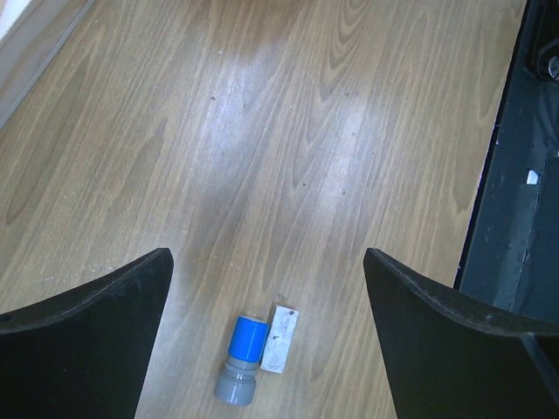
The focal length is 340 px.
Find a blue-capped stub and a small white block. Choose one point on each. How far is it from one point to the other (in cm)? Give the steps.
Blue-capped stub: at (247, 344), depth ≈ 27.2 cm
Small white block: at (278, 342), depth ≈ 29.1 cm
Difference across the image ≈ 2.5 cm
Depth difference = 29.1 - 27.2 = 1.9 cm
Straight-line distance = √(difference across the image² + depth difference²) = √(2.5² + 1.9²) = 3.1 cm
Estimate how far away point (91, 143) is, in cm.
29.1
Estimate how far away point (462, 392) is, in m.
0.071
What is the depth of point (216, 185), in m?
0.306
